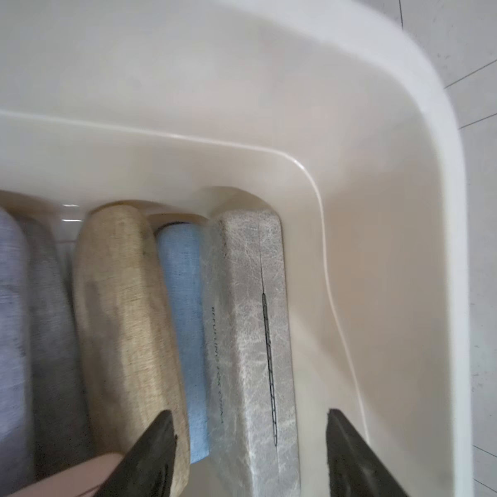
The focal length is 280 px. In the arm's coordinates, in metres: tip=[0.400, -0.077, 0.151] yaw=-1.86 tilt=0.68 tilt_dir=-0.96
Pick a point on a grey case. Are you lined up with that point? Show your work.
Grey case: at (247, 322)
Spot straight below the gripper: (179, 352)
Gap right in the image ≈ 0.021 m
Gap up in the image ≈ 0.025 m
Image right, in the arm's axes = (cos(yaw), sin(yaw)) = (cos(-1.86), sin(-1.86)) = (-0.285, -0.958)
Image up, in the arm's axes = (-sin(yaw), cos(yaw)) = (0.958, -0.285)
Move = gap right * image right + gap up * image up = 0.021 * (-0.285, -0.958) + 0.025 * (0.958, -0.285) = (0.018, -0.027) m
Target = tip + move = (0.400, -0.077) + (0.018, -0.027) = (0.418, -0.104) m
Length of the move = sqrt(0.018^2 + (-0.027)^2) = 0.032 m
Lined up (within 0.02 m)? 0.032 >= 0.02, so no
